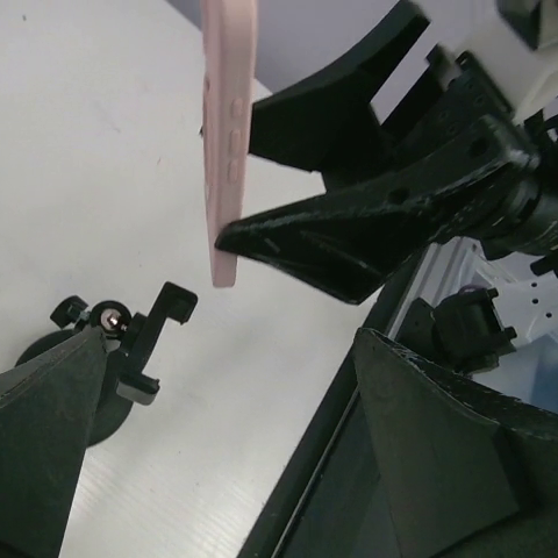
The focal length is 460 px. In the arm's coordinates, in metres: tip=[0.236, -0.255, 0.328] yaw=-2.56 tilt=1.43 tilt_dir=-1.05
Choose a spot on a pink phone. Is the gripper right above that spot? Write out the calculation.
Pink phone: at (229, 20)
Where the gripper would land: (85, 473)
Gap right in the picture ≈ -0.024 m (measured in the arm's xy plane; from this camera angle, the point appears right of the landing spot)
Gap up in the picture ≈ 0.078 m
Picture right, in the arm's axes = (cos(yaw), sin(yaw)) = (cos(-2.56), sin(-2.56)) = (-0.836, -0.549)
Picture up, in the arm's axes = (-sin(yaw), cos(yaw)) = (0.549, -0.836)
Move = gap right · picture right + gap up · picture up = -0.024 · (-0.836, -0.549) + 0.078 · (0.549, -0.836) = (0.063, -0.052) m
Goal = tip + move = (0.236, -0.255) + (0.063, -0.052) = (0.299, -0.307) m
Distance to move = √(0.063² + (-0.052)²) = 0.082 m
Lined up (within 0.02 m)? 0.082 ≥ 0.02, so no
